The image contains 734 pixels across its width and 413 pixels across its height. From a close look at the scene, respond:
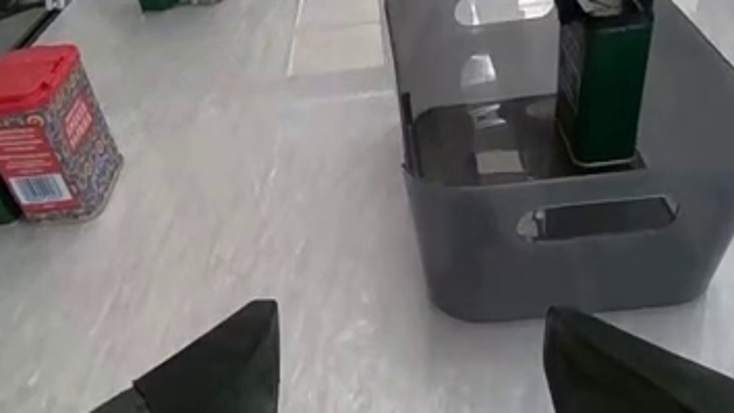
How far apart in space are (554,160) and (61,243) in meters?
0.281

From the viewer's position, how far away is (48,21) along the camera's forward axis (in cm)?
64.4

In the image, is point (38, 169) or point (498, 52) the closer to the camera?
point (38, 169)

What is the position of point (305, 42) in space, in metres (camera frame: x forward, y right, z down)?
(0.532, -0.049, -0.130)

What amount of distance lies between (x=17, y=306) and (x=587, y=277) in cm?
27.8

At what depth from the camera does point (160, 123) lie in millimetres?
462

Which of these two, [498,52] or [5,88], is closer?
[5,88]

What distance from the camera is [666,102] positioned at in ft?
1.092

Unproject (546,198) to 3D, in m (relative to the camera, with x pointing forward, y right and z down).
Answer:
(0.236, 0.063, -0.003)

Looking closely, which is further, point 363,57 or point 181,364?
point 363,57

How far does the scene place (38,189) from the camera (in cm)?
36.7

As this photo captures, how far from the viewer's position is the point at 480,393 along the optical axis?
268 mm

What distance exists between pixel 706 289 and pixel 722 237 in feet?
0.126

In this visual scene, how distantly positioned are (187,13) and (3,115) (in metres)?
0.304

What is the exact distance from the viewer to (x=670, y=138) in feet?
1.087

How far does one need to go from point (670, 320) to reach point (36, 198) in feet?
1.085

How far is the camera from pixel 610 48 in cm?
31.5

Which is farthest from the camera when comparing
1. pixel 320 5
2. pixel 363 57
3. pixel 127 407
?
pixel 320 5

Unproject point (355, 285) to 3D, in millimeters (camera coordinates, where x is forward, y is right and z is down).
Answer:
(323, -6, 38)

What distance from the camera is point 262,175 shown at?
1.318ft

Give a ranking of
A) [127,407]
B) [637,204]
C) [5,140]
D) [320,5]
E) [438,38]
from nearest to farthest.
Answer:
[127,407] < [637,204] < [5,140] < [438,38] < [320,5]

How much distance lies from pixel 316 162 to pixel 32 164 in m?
0.158

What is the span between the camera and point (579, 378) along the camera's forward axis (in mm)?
92
